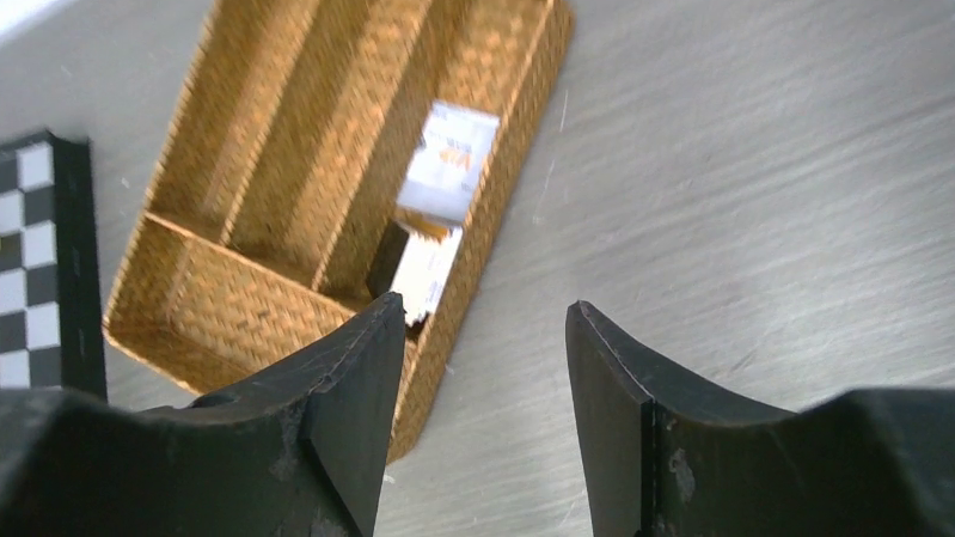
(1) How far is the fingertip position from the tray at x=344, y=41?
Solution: 330 mm.
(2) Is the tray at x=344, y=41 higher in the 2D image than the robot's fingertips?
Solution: Yes.
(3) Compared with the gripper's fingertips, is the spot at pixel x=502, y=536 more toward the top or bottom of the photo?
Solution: Bottom.
